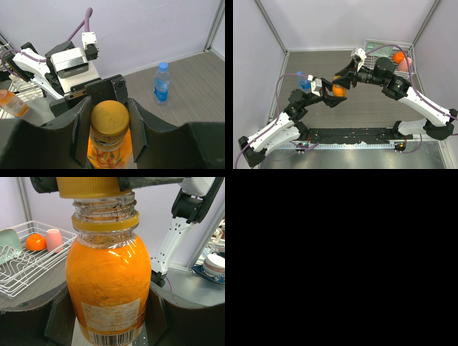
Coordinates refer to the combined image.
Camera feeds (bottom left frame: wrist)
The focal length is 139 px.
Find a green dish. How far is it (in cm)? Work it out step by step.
Location: (9, 240)
Endpoints: (11, 228), (11, 258)
Size in the image = 258 - 228 = 30 px
True size ~ 13.6 cm
Depth = focal length * true size / size in the image = 139 * 13.6 / 30 = 63.0 cm
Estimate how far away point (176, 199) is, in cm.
42.2
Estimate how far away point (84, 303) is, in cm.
9.3
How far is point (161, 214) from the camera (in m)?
0.697
